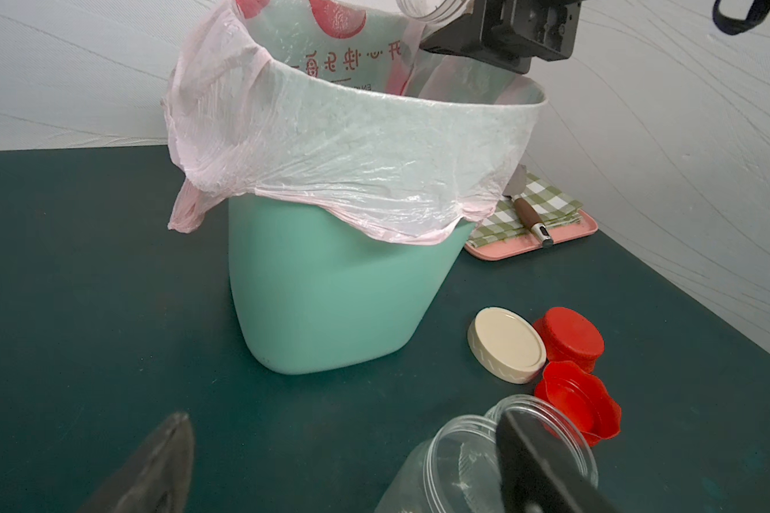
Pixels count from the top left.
As seen from the camera, a string stretched from the gripper to the beige lid would run in which direction, left or right?
right
If the arm jogs its gripper a bit to the left in the camera image, does that move it toward or away from the beige lid?
away from
